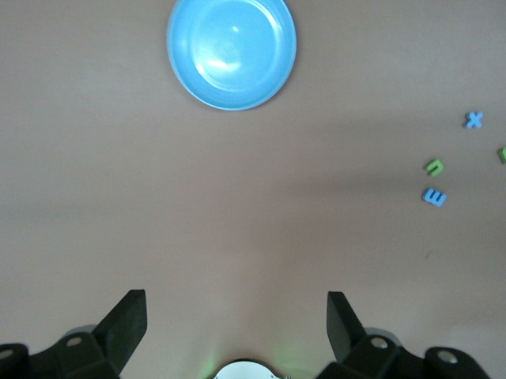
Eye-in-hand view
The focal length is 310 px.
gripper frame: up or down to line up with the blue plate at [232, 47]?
It's up in the gripper's frame.
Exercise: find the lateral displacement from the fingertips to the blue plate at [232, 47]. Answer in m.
Approximately 0.027 m to the left.
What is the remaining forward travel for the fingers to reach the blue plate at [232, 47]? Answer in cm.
Something like 35.7 cm.
